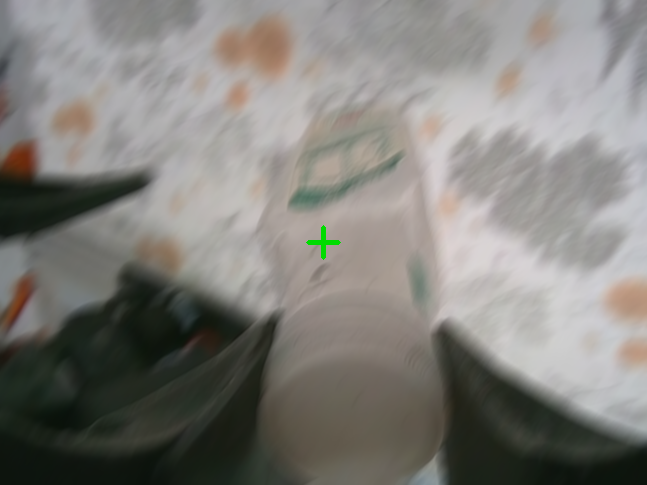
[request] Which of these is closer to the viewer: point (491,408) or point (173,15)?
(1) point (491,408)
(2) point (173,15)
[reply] 1
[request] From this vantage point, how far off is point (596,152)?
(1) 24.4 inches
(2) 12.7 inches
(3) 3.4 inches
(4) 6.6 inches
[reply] 2
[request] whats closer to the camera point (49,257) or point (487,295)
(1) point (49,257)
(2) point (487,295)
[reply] 2
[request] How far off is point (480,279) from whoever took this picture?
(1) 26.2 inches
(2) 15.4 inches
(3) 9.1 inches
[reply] 2
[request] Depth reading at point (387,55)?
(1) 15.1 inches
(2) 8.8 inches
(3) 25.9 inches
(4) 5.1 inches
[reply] 1
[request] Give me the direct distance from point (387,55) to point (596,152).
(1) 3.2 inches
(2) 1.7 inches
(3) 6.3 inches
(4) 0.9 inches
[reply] 3
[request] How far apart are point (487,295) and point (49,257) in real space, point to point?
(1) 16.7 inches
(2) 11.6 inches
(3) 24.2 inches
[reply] 3
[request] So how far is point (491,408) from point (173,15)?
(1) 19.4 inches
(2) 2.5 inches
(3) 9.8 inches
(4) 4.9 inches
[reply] 1
